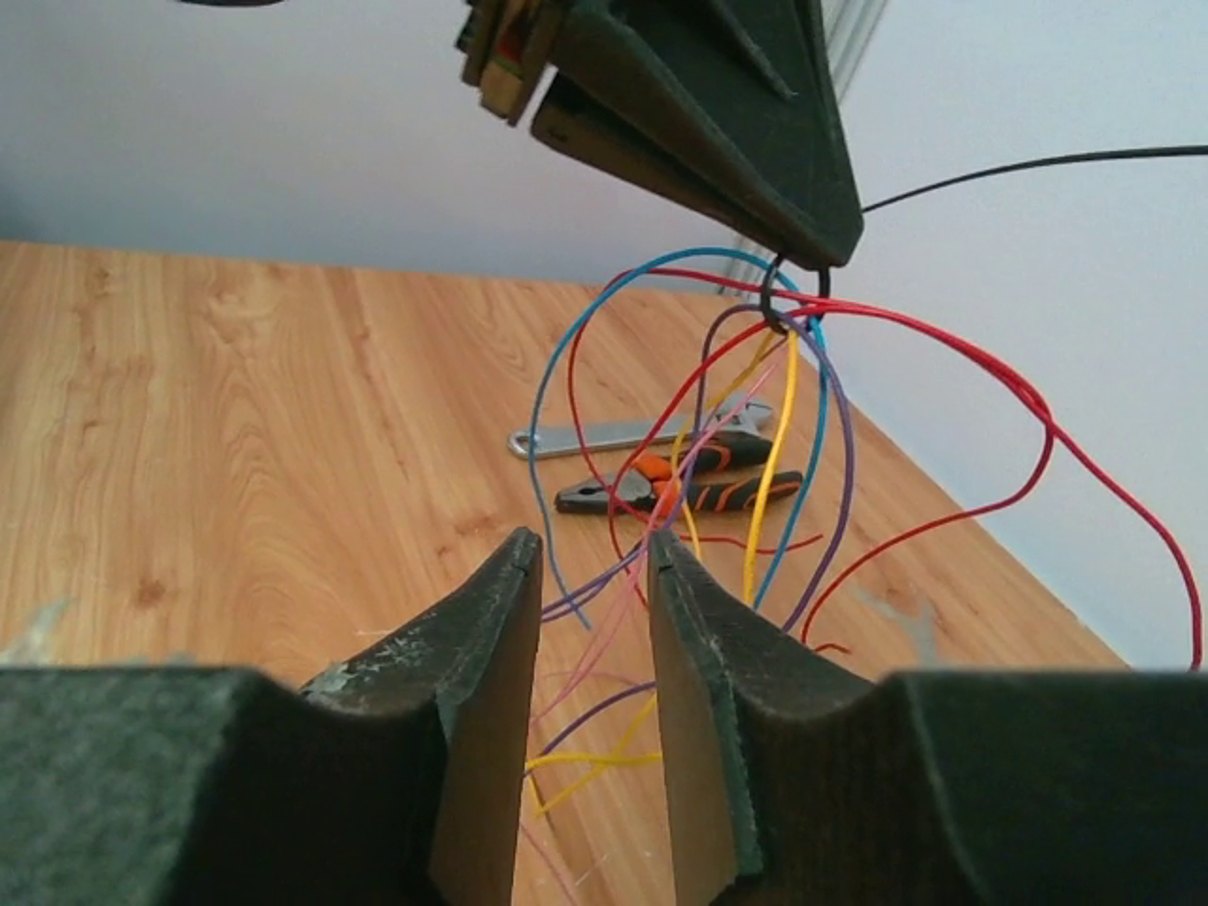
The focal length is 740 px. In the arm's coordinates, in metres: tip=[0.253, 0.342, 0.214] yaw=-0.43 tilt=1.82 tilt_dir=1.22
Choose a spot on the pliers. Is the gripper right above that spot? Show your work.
Pliers: at (731, 448)
Going straight down, the gripper lands: below the image
Gap right in the image: about 0.162 m
Gap up in the image: about 0.340 m
Image right, in the arm's axes = (cos(yaw), sin(yaw)) = (cos(-0.43), sin(-0.43)) = (0.909, -0.417)
Image up, in the arm's axes = (-sin(yaw), cos(yaw)) = (0.417, 0.909)
Move = gap right * image right + gap up * image up = 0.162 * (0.909, -0.417) + 0.340 * (0.417, 0.909) = (0.289, 0.242) m
Goal = tip + move = (0.253, 0.342) + (0.289, 0.242) = (0.542, 0.584) m
Length of the move = sqrt(0.289^2 + 0.242^2) = 0.377 m
Lined up (within 0.02 m)? 0.377 >= 0.02, so no
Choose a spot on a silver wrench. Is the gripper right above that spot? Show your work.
Silver wrench: at (614, 435)
Going straight down, the gripper lands: below the image
Gap right in the image: about 0.075 m
Gap up in the image: about 0.339 m
Image right, in the arm's axes = (cos(yaw), sin(yaw)) = (cos(-0.43), sin(-0.43)) = (0.909, -0.417)
Image up, in the arm's axes = (-sin(yaw), cos(yaw)) = (0.417, 0.909)
Move = gap right * image right + gap up * image up = 0.075 * (0.909, -0.417) + 0.339 * (0.417, 0.909) = (0.210, 0.277) m
Goal = tip + move = (0.253, 0.342) + (0.210, 0.277) = (0.463, 0.619) m
Length of the move = sqrt(0.210^2 + 0.277^2) = 0.348 m
Lined up (within 0.02 m)? 0.348 >= 0.02, so no
